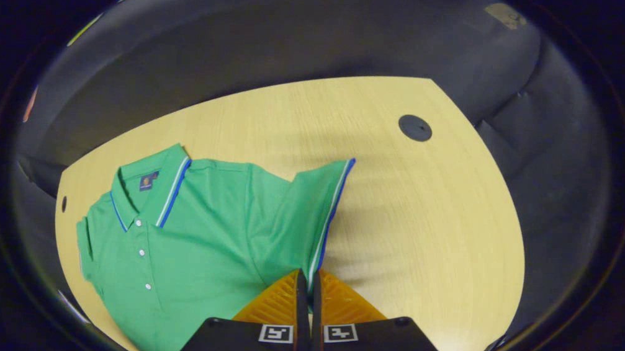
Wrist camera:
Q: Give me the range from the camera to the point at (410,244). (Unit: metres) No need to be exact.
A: 0.18 metres
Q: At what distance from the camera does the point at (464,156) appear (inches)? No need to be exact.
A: 9 inches
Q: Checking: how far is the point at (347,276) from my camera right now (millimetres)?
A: 172 millimetres
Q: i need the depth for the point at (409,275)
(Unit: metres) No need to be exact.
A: 0.17 metres
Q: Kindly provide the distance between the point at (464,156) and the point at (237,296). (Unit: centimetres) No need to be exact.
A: 36 centimetres
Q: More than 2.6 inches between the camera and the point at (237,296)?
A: yes
